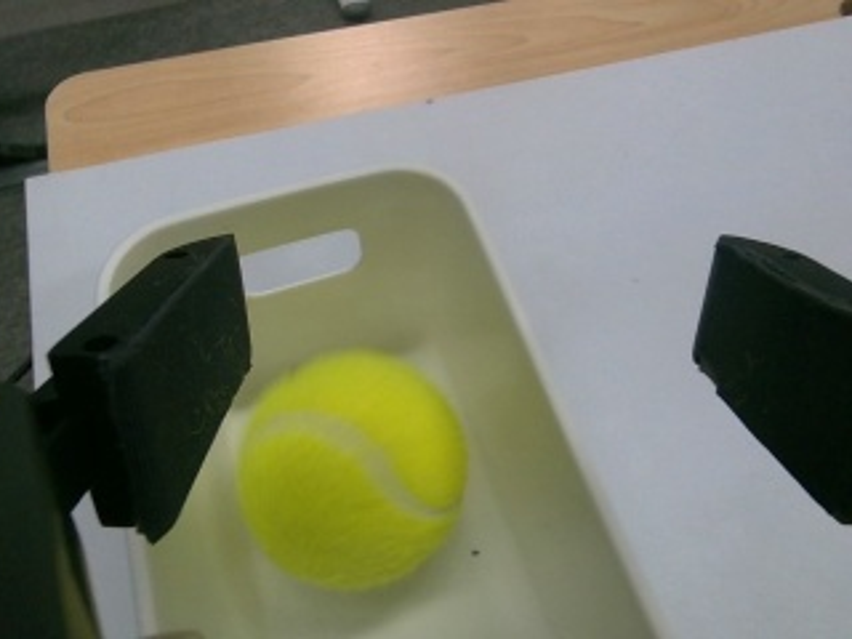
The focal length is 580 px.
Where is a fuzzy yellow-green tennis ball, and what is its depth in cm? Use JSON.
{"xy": [352, 472], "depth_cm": 15.3}
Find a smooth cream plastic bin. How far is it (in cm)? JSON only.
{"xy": [395, 291], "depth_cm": 20.6}
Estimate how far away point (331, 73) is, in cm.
35.3
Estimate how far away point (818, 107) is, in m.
0.329
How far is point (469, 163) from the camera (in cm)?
29.4
